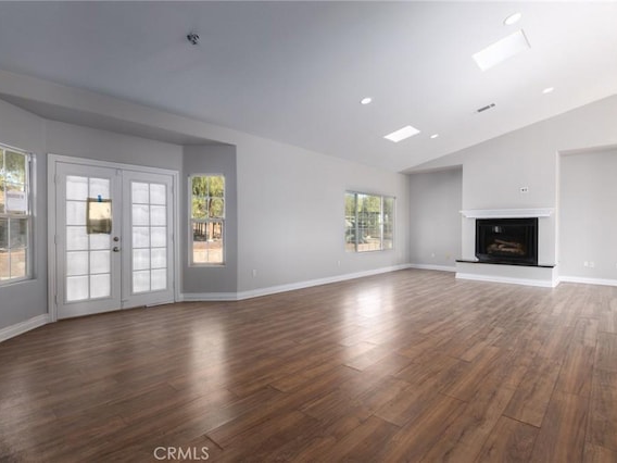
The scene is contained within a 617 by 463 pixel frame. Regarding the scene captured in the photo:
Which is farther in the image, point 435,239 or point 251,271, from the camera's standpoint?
point 435,239

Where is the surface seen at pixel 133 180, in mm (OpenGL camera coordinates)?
(-2636, 760, -4861)

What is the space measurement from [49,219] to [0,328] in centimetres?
139

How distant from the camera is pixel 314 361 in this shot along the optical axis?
294 centimetres

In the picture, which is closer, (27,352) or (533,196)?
(27,352)

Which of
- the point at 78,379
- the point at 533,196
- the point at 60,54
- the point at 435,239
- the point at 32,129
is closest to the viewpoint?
the point at 78,379

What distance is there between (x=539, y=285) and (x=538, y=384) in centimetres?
505

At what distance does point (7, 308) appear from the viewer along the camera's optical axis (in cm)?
357

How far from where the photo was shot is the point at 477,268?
744 cm

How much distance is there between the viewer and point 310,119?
527 centimetres

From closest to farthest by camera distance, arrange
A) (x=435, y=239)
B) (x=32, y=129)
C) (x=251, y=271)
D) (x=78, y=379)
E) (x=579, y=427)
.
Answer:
(x=579, y=427) < (x=78, y=379) < (x=32, y=129) < (x=251, y=271) < (x=435, y=239)

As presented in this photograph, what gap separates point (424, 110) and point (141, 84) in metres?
4.30

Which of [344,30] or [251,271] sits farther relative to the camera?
[251,271]

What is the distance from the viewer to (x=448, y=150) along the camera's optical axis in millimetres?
7855

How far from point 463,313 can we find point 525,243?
12.2 ft

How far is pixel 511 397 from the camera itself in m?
2.32

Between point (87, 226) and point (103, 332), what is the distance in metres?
1.59

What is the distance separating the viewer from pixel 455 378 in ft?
8.53

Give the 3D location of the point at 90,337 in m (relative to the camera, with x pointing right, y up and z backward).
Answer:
(-2.43, -1.18, -3.60)

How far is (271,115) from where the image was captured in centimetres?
498

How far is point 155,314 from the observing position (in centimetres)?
454

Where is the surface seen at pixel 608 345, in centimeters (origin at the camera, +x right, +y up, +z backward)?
(307, -116, -334)

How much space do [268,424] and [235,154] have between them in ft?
14.0
